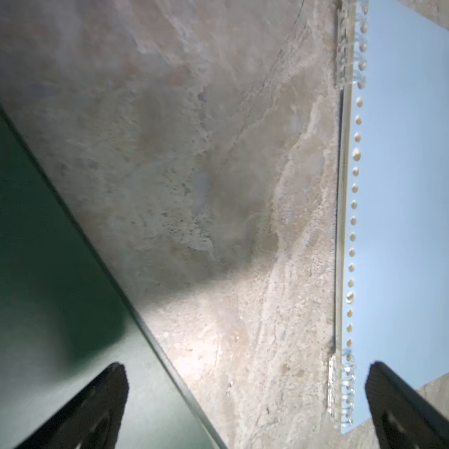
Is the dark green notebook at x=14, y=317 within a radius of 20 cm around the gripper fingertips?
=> yes
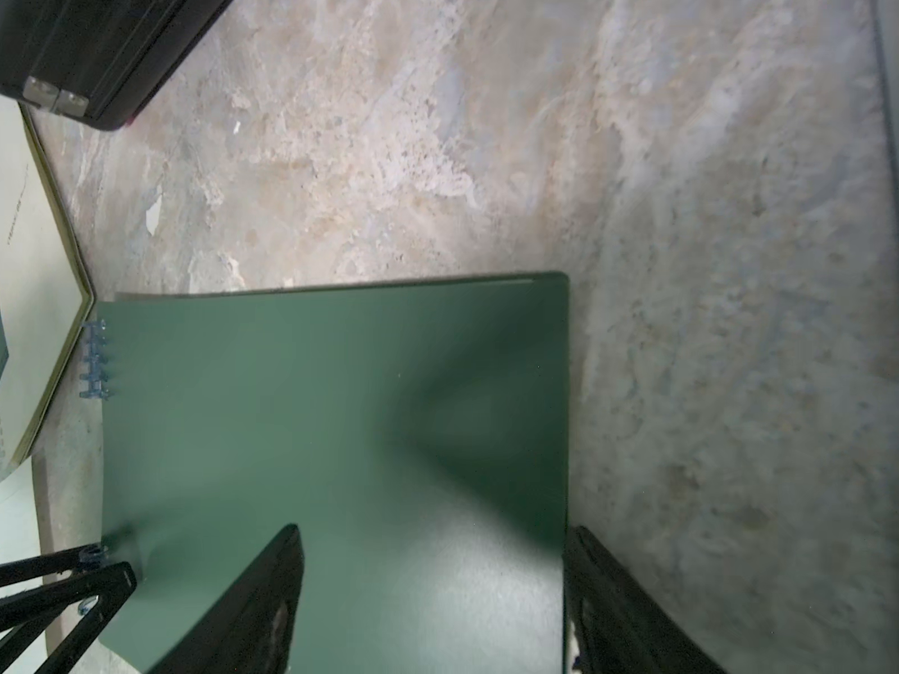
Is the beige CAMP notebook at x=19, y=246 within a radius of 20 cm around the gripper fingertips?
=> no
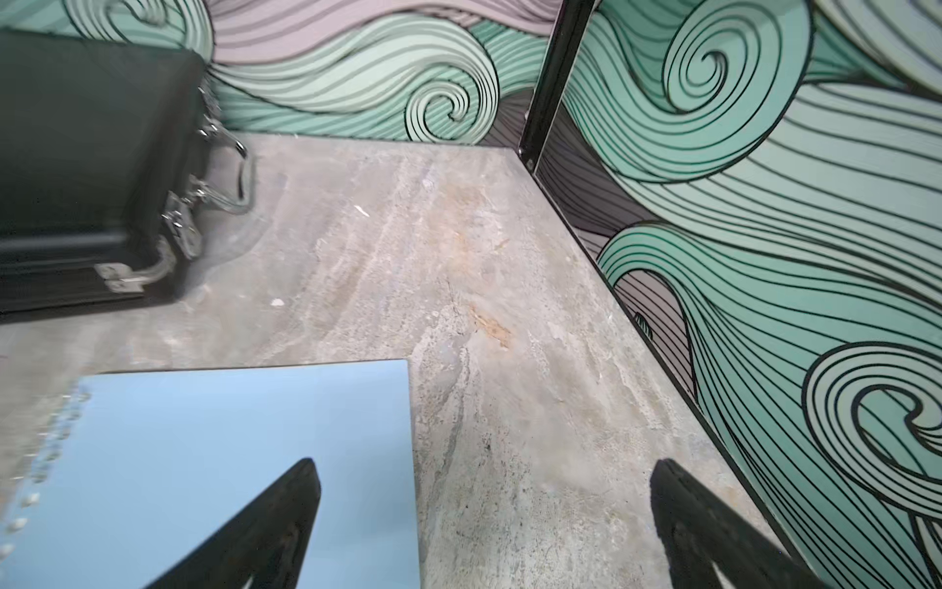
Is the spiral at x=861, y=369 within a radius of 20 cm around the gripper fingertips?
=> no
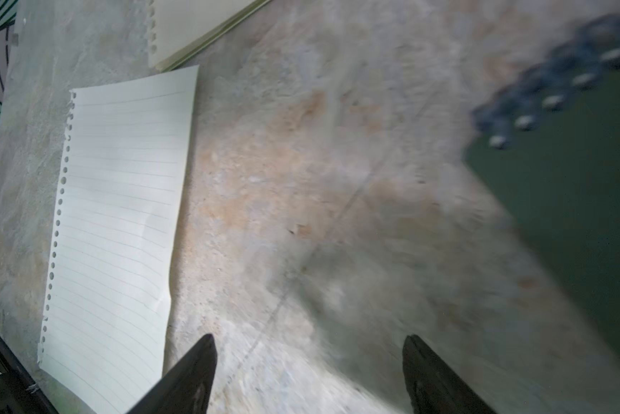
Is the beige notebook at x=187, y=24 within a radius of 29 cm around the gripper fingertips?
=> yes
